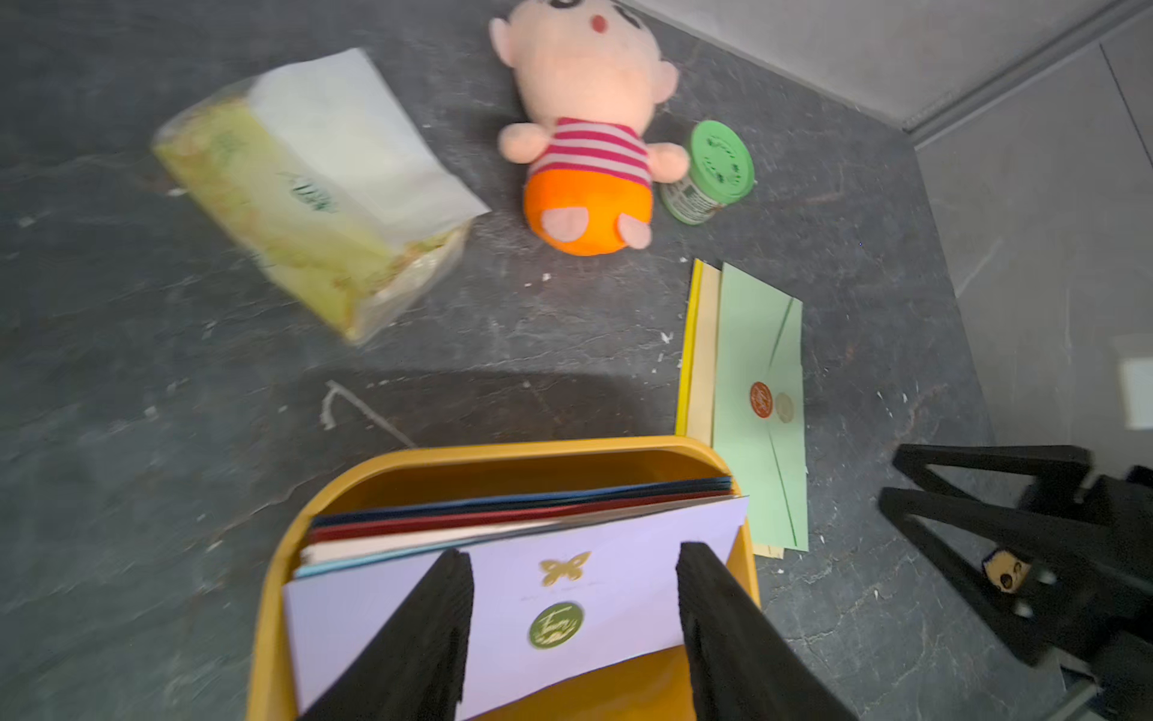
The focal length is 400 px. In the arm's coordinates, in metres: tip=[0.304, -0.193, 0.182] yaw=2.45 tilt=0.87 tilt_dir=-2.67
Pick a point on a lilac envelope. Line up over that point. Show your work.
Lilac envelope: pixel (612, 599)
Spot straight below the gripper: (486, 532)
Gap right in the picture: about 0.075 m
Gap up in the picture: about -0.036 m
Picture right, in the arm's axes = (cos(yaw), sin(yaw)) = (cos(2.45), sin(2.45)) = (-0.770, 0.638)
Picture up, in the arm's axes = (-sin(yaw), cos(yaw)) = (-0.638, -0.770)
Move = gap right * picture right + gap up * picture up = 0.075 * (-0.770, 0.638) + (-0.036) * (-0.638, -0.770) = (-0.035, 0.076) m
Goal = tip + move = (0.304, -0.193) + (-0.035, 0.076) = (0.269, -0.117) m
Distance to move = sqrt((-0.035)^2 + 0.076^2) = 0.084 m
Already lined up (within 0.02 m)? 0.084 >= 0.02, so no
